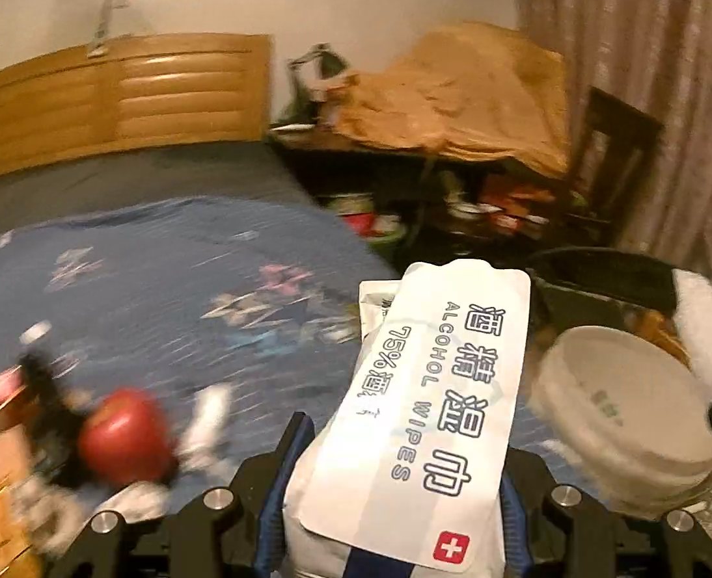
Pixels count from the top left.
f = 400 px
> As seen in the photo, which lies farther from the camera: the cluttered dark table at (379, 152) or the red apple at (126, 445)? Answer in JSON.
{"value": "cluttered dark table"}
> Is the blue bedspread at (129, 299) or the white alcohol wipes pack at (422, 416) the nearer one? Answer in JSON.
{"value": "white alcohol wipes pack"}
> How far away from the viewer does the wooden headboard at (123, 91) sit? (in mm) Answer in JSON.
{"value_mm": 1400}
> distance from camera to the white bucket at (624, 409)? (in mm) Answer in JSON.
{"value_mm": 479}
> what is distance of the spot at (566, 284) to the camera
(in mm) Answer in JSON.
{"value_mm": 918}
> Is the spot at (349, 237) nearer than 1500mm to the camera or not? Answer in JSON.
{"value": true}
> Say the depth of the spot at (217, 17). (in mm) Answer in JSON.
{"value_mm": 1452}
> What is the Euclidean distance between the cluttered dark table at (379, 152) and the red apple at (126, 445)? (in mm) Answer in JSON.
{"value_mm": 1250}
